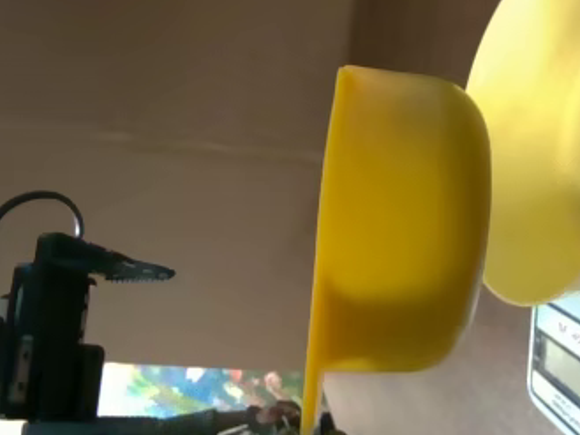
[request] For this image, determine the depth of pixel <163, 215>. In cm, please. A rough figure will do. Spell it out.
[reply] One hundred centimetres.
[request] Give me the range from the camera to pixel <238, 353>. In cm, please. A rough figure will do. Spell it out.
[reply] One hundred five centimetres.
[request] Estimate depth: pixel <198, 242>. In cm, please. A rough figure will do. Spell it out.
[reply] One hundred one centimetres.
[request] Judge whether pixel <418, 337> lies more than 4 centimetres away from the camera.
[reply] Yep.
[request] Judging from the image, how far is pixel <161, 136> from pixel <198, 242>, in cm? A rough figure will do. Spell it out.
[reply] Nineteen centimetres.
[request] So how far away from us is pixel <208, 377> in this picture, in cm? A rough figure will do. Spell it out.
[reply] Two hundred sixty-one centimetres.
[request] Find the distance between pixel <161, 136> and the camera. In cm, please. A rough figure will do. Spell it out.
[reply] Ninety-seven centimetres.
[request] How far is pixel <233, 361> from me, looking through this camera, in cm? A rough figure will do. Spell it out.
[reply] One hundred six centimetres.
